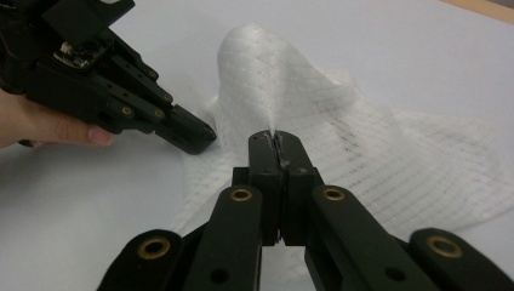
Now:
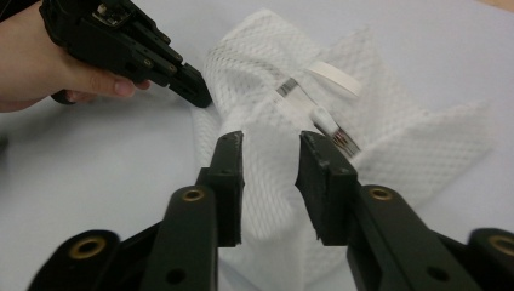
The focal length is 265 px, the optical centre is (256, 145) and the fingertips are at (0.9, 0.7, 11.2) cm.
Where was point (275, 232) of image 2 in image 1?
out of view
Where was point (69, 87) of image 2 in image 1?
[30, 137]
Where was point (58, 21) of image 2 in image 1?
[6, 65]
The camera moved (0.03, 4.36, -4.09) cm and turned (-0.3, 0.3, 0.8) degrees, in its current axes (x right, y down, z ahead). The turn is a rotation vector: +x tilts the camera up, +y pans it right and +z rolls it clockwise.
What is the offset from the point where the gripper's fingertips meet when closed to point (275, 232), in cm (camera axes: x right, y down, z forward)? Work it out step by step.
Match in image 1: out of view, so can't triangulate
Depth ≈ 17.8 cm
Right of the camera = (x − centre x) × depth ÷ focal length = (275 − 256) × 17.8 ÷ 265 = 1.3 cm
Down from the camera = (y − centre y) × depth ÷ focal length = (232 − 145) × 17.8 ÷ 265 = 5.8 cm
From the fingertips = (right, down, depth) − fingertips = (1.3, 5.8, 17.8) − (0.9, 0.7, 11.2) = (0.4, 5.1, 6.6) cm
Between the fingers? no
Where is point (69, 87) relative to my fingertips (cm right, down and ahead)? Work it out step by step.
Match in image 1: (30, 137)
Lens distortion: small
With the camera's turn undone = (30, 137) rotated by (0.3, -0.3, -0.8) degrees = (27, 139)
Disparity in y = 139 − 87 = 52 px
Pixels from centre = 139 − 145 = -6 px
Depth = (focal length × move down − pixels from centre × move ahead) ÷ disparity = (265 × 4.36 − (-6) × (-4.09)) ÷ 52 = (1155.4 − 24.54) ÷ 52 = 1130.86 ÷ 52 = 21.7 cm
Right of the camera = (x − centre x) × depth ÷ focal length = (69 − 256) × 21.7 ÷ 265 = -15.3 cm
Down from the camera = (y − centre y) × depth ÷ focal length = (87 − 145) × 21.7 ÷ 265 = -4.7 cm
From the fingertips = (right, down, depth) − fingertips = (-15.3, -4.7, 21.7) − (0.9, 0.7, 11.2) = (-16.2, -5.4, 10.5) cm
Between the fingers? no
